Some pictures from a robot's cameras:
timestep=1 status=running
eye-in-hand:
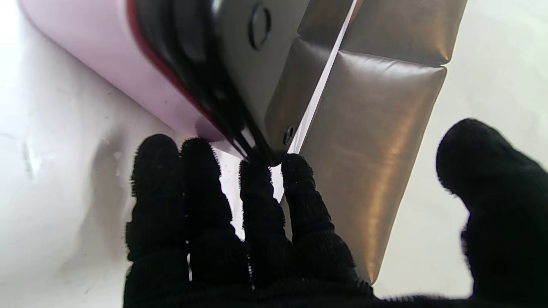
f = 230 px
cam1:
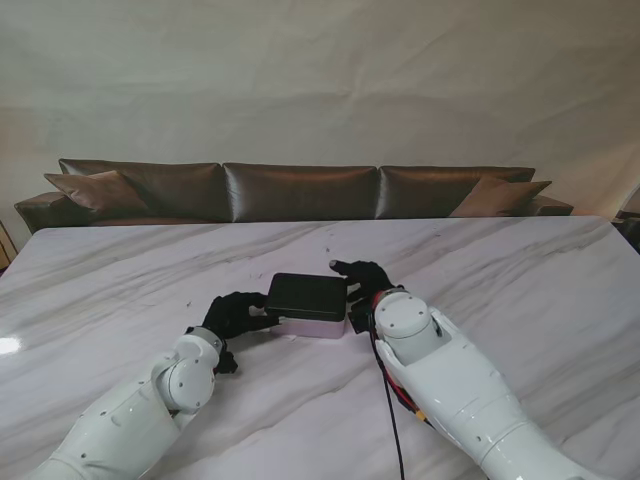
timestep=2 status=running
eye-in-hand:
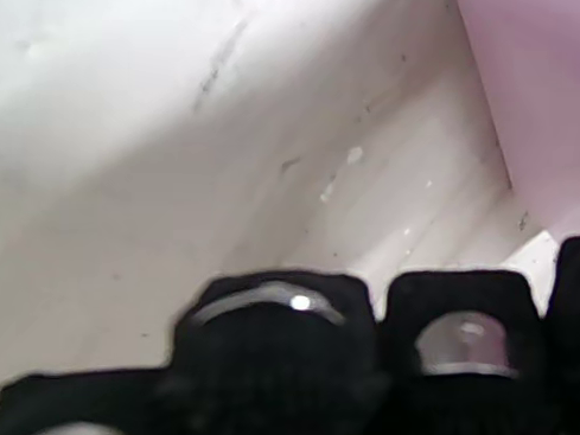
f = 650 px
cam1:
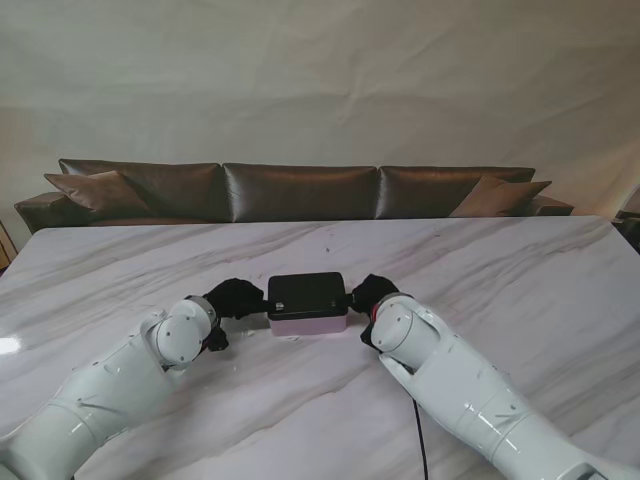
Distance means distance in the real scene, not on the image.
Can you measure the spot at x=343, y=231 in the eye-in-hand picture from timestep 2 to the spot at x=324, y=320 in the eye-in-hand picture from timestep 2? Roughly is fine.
Looks like 0.07m.
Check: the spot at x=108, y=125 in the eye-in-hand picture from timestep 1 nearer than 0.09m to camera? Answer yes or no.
No
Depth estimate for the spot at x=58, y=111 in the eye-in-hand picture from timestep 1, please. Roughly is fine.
It's roughly 0.10m from the lens.
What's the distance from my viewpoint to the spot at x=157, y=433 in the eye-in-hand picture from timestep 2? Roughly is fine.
0.07m or so.
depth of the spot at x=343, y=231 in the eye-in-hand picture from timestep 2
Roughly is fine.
Somewhere near 0.15m.
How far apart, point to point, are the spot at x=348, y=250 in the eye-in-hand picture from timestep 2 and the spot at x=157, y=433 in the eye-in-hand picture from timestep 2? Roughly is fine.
Roughly 0.09m in a straight line.
